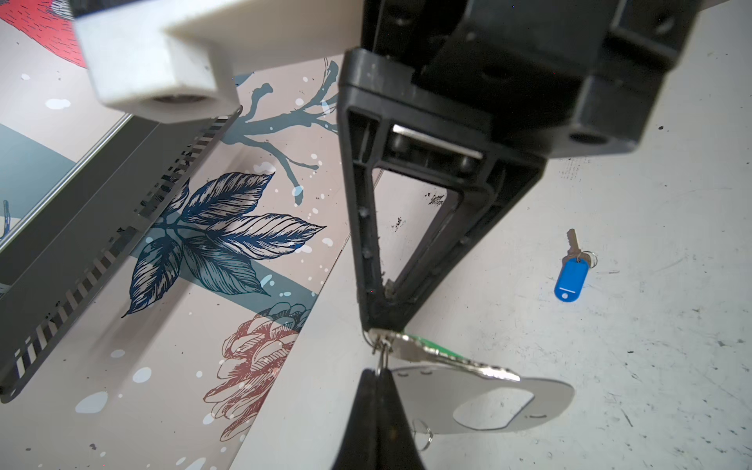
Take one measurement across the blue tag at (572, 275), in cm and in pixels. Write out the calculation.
Physical size ≈ 4.8 cm
Endpoints: (563, 301), (579, 258)
Size in the image = sqrt((579 - 563)^2 + (301 - 258)^2) = 46 px
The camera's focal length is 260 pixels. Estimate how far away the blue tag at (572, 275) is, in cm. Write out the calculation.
Distance = focal length * physical size / size in the image = 260 * 4.8 / 46 = 27.1 cm
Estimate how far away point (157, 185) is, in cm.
32.1
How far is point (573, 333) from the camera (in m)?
0.263
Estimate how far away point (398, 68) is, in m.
0.067
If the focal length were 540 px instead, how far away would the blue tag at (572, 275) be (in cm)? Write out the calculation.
Distance = focal length * physical size / size in the image = 540 * 4.8 / 46 = 56.3 cm
